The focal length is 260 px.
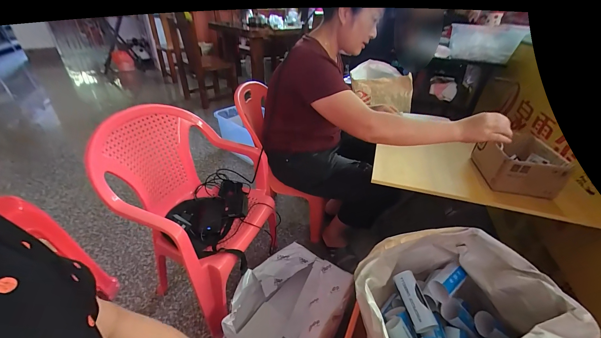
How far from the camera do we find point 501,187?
0.722 m

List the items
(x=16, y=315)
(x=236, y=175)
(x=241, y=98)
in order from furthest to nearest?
(x=236, y=175), (x=241, y=98), (x=16, y=315)

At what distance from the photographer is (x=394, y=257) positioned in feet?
2.211

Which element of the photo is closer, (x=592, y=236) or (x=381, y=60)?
(x=592, y=236)

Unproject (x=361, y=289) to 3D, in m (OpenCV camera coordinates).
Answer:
(0.135, 0.267, 0.572)

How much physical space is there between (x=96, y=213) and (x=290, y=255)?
116.5 centimetres

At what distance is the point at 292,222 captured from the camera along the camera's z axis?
4.939 ft

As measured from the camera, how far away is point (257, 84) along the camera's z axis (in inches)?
45.67

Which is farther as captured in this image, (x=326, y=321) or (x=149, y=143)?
(x=149, y=143)

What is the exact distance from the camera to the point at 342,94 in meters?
0.788

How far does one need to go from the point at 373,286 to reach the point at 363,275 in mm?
33

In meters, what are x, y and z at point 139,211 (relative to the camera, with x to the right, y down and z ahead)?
(-0.413, 0.109, 0.664)

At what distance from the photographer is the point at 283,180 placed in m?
1.064

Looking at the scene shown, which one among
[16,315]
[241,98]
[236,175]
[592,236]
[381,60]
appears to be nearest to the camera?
[16,315]

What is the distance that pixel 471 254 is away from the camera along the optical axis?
2.128 feet

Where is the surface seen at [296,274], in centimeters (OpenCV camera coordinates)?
(-1.4, 38.6, 94.5)

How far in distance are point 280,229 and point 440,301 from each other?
0.868 metres

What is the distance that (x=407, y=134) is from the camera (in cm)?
75.5

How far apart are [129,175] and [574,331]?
1.057 meters

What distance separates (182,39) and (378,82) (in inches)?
73.08

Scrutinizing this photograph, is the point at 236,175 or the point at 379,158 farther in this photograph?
the point at 236,175

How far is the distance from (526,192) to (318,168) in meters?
0.629

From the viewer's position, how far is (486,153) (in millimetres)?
825
